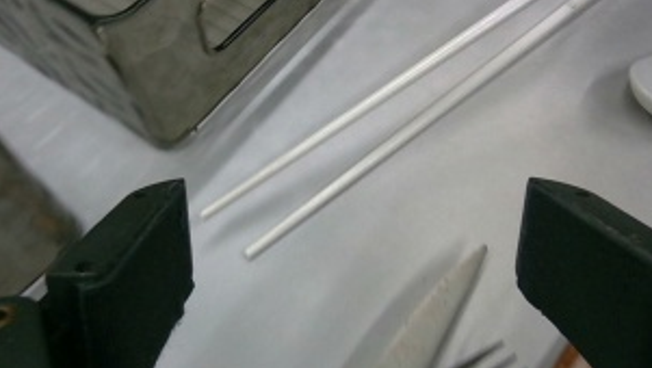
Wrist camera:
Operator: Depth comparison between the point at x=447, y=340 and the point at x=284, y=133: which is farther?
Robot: The point at x=284, y=133.
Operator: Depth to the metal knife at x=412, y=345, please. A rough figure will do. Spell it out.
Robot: One hundred sixty-four millimetres.
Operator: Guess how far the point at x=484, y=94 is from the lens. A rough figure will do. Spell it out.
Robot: Two hundred twenty-eight millimetres.
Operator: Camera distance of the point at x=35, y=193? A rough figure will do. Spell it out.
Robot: One hundred fifty-two millimetres.
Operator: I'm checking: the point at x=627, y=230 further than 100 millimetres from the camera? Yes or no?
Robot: No.
